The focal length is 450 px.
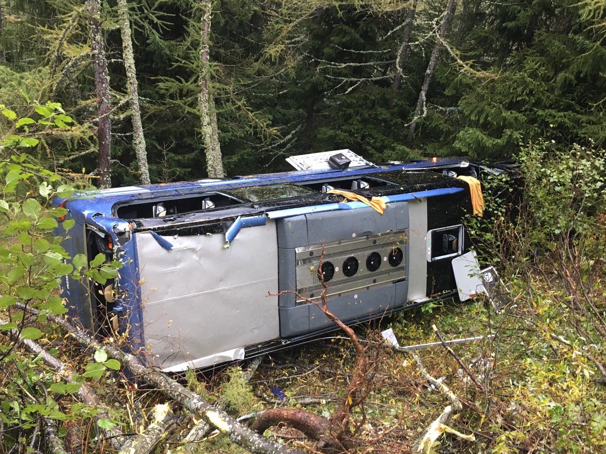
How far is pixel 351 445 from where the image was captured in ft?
7.19

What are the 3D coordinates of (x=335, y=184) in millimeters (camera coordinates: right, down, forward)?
(551, -722, 7577)

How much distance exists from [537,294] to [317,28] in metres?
12.5

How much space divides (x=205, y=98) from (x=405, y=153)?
5.89 m

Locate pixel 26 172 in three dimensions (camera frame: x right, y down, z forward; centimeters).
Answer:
(-139, -28, 222)

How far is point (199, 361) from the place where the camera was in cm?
499

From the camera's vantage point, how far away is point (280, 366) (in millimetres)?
6071

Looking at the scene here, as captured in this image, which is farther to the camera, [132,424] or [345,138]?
[345,138]

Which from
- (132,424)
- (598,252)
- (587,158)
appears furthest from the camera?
(587,158)

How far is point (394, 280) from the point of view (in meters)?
6.51

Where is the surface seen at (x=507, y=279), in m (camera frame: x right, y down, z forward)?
(3.10, 0.80, 6.78)

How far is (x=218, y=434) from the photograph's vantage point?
12.2 ft

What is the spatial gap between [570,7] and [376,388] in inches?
370

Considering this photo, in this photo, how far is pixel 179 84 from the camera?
12.4 m

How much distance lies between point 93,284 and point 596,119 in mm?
9466

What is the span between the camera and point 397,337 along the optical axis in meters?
6.89

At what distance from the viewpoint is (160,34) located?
13.9 m

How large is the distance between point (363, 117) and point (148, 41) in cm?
683

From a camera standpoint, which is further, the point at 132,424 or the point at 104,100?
the point at 104,100

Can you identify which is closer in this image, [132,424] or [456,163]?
[132,424]

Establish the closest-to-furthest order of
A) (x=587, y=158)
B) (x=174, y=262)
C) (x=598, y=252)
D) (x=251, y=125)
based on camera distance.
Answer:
(x=174, y=262) < (x=598, y=252) < (x=587, y=158) < (x=251, y=125)

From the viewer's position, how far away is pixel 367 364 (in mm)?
2178

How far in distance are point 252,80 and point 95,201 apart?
1121 centimetres
